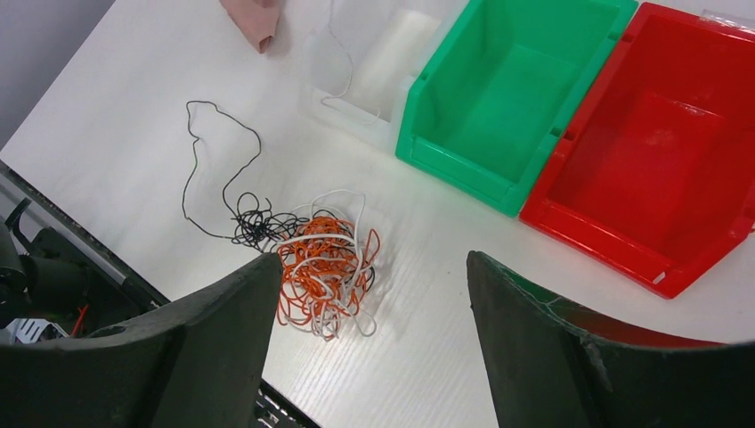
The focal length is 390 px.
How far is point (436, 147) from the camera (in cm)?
33.1
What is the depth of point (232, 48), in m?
0.49
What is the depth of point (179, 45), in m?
0.51
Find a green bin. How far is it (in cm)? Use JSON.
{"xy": [507, 76], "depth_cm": 38.1}
